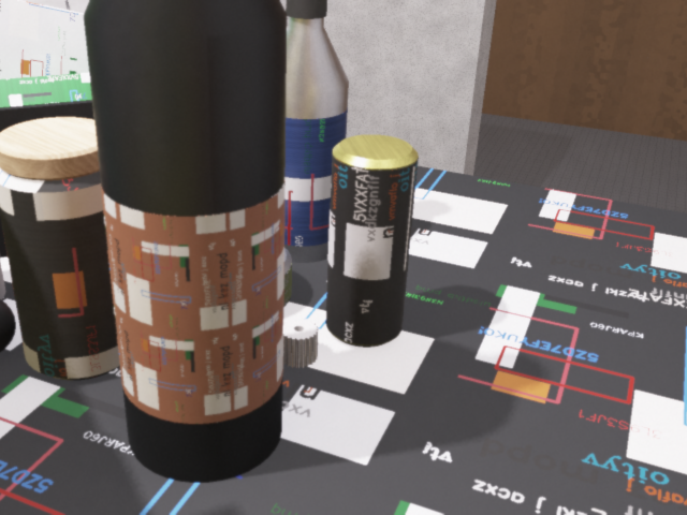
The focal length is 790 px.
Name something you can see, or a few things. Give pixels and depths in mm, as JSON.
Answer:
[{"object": "gear", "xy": [300, 342], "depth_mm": 501}, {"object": "bottle", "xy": [310, 129], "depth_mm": 582}, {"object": "can", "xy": [369, 238], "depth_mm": 490}]

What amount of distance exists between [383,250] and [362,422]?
0.106m

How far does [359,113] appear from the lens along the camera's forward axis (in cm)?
228.3

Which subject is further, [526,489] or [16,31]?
[16,31]

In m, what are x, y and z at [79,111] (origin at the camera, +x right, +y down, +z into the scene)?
(-0.200, -0.111, 0.592)

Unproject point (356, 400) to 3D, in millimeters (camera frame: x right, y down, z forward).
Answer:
(8, 87, 483)

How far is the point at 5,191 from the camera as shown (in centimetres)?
42.6

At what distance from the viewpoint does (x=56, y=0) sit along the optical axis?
1842mm

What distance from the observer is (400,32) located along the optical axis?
2.138 m

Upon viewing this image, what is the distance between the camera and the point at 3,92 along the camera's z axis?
0.651 meters

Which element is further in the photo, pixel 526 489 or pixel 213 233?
pixel 526 489

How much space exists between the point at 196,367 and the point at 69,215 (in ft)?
0.397

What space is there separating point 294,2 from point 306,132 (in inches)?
3.60

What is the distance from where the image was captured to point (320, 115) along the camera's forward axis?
0.579m

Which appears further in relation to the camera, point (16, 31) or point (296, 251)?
point (16, 31)

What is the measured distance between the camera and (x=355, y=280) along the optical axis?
1.659ft

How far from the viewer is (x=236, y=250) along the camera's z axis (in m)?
0.358

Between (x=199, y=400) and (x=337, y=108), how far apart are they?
0.905 ft
